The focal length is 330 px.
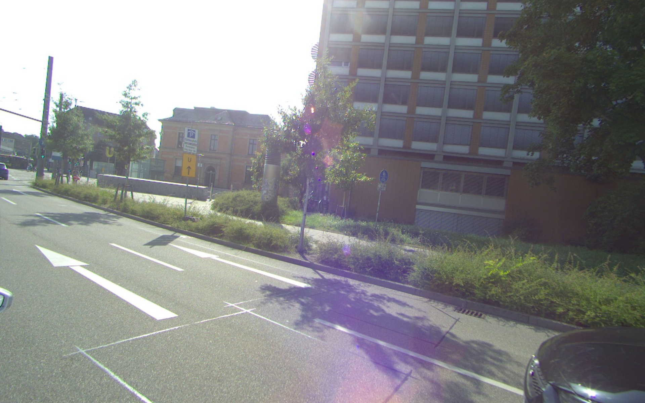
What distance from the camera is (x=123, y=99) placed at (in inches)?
640

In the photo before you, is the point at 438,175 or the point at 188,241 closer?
the point at 188,241

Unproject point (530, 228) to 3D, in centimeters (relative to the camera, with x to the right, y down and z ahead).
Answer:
(1296, 112, 2083)

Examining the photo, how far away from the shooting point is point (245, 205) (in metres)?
19.0

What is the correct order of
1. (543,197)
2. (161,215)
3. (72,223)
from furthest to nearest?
1. (543,197)
2. (161,215)
3. (72,223)

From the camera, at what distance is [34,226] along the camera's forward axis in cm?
889

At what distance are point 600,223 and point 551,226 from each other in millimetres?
2491

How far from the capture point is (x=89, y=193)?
17.9 m

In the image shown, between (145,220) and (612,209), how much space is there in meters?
24.4

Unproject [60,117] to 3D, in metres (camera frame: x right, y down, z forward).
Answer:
(-18.45, -6.28, 23.18)

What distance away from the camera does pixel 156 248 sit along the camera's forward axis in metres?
8.20

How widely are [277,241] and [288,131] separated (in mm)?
3080

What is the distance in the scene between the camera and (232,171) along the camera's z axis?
170 ft

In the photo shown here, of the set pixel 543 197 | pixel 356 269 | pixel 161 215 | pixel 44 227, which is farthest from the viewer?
pixel 543 197

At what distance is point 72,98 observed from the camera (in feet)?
76.6

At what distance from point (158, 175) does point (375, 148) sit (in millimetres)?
30217

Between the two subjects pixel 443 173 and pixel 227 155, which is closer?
pixel 443 173

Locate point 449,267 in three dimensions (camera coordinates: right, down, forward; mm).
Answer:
(2701, 1172, 7116)

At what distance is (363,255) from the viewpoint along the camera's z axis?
26.4ft

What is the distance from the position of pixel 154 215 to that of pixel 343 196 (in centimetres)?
1409

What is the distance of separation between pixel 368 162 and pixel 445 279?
18.3 m

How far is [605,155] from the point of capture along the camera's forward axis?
34.2 ft
